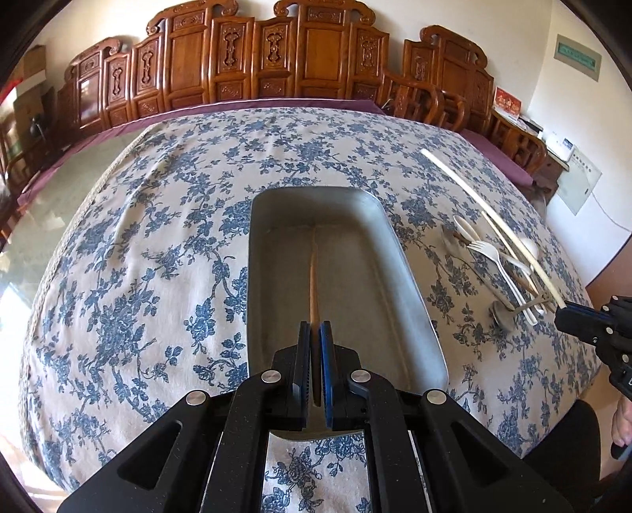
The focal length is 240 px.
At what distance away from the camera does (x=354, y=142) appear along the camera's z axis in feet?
1.418

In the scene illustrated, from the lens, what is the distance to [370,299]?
223mm

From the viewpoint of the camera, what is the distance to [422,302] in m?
0.161

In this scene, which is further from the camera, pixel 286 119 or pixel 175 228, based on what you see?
pixel 286 119

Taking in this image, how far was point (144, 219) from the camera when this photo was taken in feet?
0.854

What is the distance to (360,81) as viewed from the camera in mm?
985

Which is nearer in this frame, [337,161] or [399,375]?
[399,375]

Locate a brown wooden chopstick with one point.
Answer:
(314, 284)

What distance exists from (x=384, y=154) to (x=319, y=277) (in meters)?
0.319

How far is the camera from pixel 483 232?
1.017 feet

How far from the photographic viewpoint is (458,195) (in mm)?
365

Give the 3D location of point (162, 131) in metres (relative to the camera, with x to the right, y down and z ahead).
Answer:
(-0.385, -0.346, 0.449)

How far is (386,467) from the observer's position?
0.138ft

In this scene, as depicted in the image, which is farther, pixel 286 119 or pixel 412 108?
pixel 412 108

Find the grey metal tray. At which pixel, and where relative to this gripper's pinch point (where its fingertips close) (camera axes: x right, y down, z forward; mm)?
[407,268], offset (72, -34, 50)

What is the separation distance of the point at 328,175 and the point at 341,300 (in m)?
0.208

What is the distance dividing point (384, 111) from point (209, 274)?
1.160 m

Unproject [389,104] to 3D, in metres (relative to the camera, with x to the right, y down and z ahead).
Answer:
(0.362, -0.806, 0.958)

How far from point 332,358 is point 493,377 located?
0.207m
